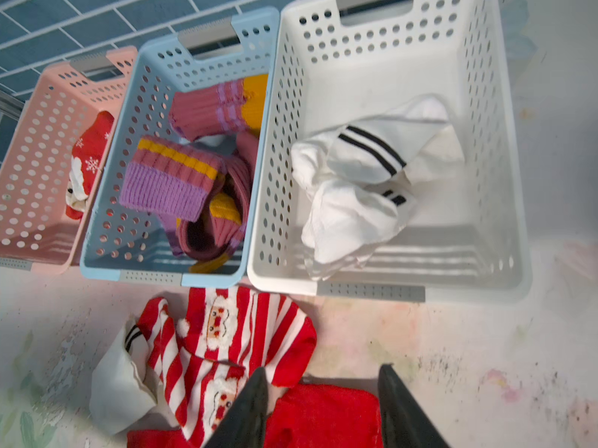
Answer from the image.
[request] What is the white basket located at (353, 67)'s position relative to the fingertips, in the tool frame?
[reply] Right: 4.8 centimeters, up: 12.1 centimeters, forward: 33.4 centimeters.
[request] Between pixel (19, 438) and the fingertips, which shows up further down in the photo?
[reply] Pixel (19, 438).
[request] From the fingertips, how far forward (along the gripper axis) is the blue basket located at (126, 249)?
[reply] 21.6 centimeters.
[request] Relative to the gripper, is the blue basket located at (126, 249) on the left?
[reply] Yep.
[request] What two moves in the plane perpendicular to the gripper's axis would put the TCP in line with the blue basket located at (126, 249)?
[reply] Left: 24.5 centimeters, down: 7.6 centimeters.
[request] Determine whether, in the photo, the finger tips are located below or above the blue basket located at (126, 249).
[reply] Below.
